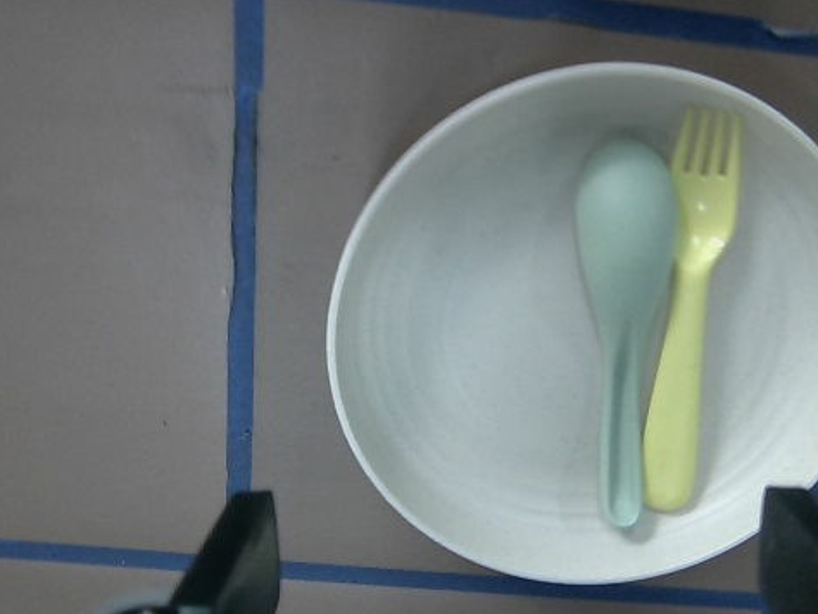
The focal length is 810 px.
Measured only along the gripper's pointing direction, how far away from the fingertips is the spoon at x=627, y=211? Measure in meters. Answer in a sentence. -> Along where the gripper points, the separation between its tips and the spoon at x=627, y=211 is 0.134 m.
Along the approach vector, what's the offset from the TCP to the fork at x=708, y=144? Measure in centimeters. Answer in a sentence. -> The gripper's remaining advance to be level with the fork at x=708, y=144 is 13.6 cm.
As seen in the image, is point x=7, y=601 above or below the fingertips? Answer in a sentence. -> Point x=7, y=601 appears below the fingertips in the image.
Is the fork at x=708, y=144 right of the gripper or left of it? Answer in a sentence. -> To bring the tool in line with the fork at x=708, y=144, nudge it right.
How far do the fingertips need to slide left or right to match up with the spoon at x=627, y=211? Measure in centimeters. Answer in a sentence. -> Seen from the wrist camera, the spoon at x=627, y=211 is offset from the fingertips by 4.4 cm right.
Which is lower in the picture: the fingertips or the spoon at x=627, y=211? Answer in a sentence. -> The fingertips are lower in the picture.
